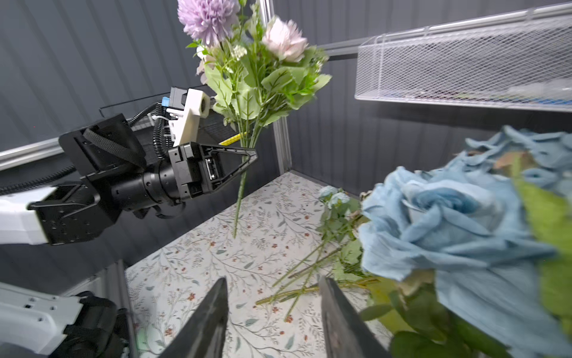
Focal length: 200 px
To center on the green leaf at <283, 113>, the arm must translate right.
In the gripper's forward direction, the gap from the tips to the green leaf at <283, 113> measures 0.236 meters.
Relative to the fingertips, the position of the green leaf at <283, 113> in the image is higher.
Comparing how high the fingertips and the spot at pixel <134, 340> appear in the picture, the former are higher.
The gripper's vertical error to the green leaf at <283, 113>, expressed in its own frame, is 0.030 meters up.
